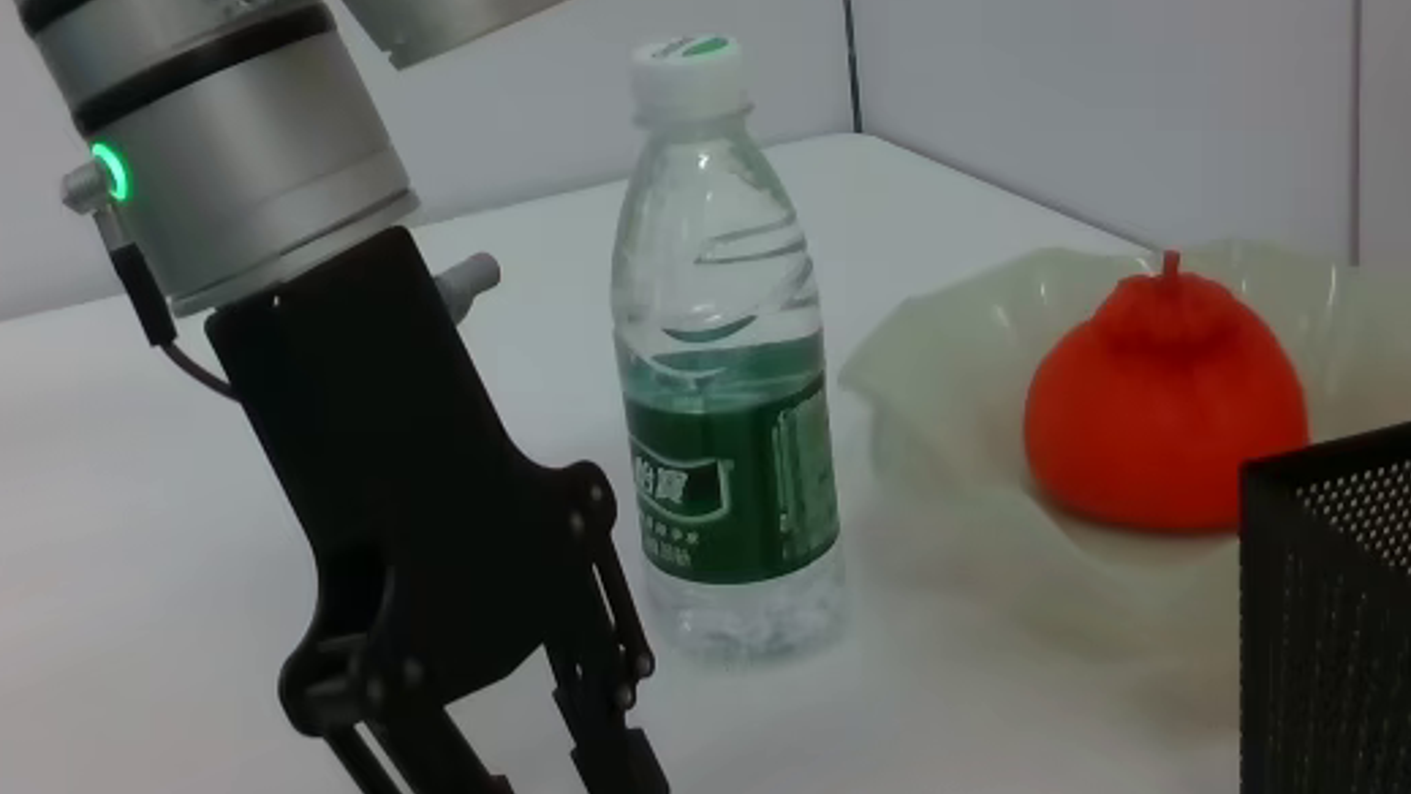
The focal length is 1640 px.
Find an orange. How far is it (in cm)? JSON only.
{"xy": [1164, 401], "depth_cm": 50.5}
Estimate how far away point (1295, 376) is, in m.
0.523
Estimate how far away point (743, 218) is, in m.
0.446
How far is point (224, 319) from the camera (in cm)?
32.8
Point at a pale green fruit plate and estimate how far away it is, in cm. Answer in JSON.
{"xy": [999, 341], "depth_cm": 57.8}
